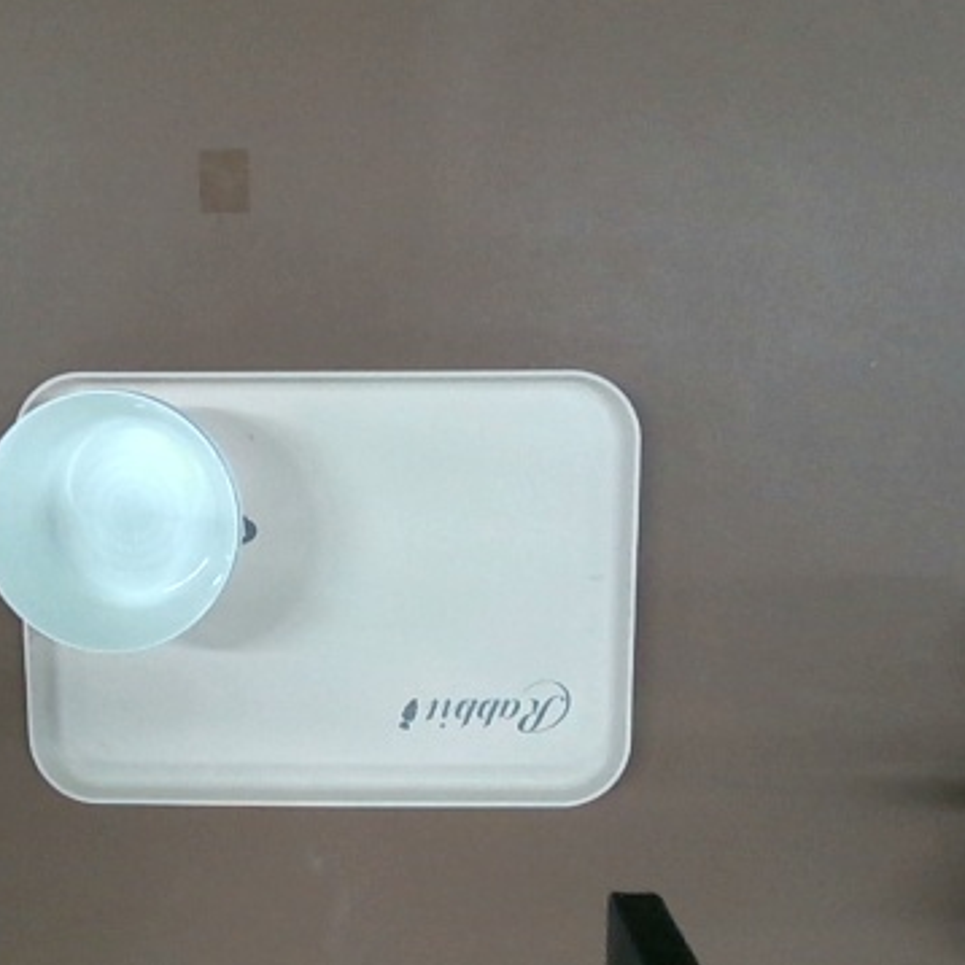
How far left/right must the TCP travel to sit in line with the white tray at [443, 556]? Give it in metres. I'd say 0.046 m to the right.
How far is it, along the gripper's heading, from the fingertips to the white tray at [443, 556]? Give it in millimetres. 359 mm from the fingertips.
